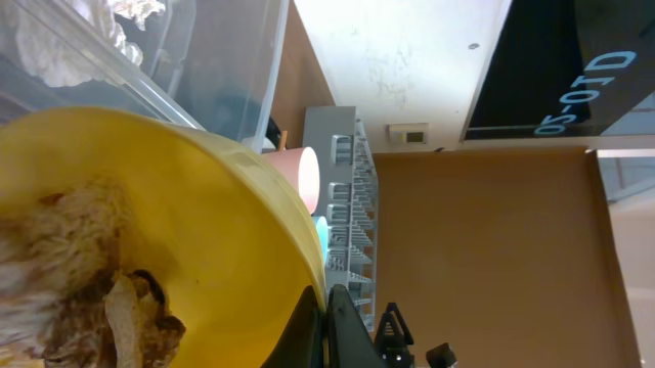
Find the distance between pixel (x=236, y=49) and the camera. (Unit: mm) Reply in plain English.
Pixel (x=236, y=49) appears at a camera distance of 261mm.
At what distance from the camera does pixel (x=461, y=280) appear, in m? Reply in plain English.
Pixel (x=461, y=280) sits 1.022m from the camera.
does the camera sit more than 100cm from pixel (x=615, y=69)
no
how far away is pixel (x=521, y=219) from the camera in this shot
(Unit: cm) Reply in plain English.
The distance between the lens and pixel (x=521, y=219) is 105.8cm.
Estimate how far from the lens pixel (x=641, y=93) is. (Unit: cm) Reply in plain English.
Along the camera's viewing axis, pixel (x=641, y=93) is 79.1cm out.
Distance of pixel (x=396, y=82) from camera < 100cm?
yes
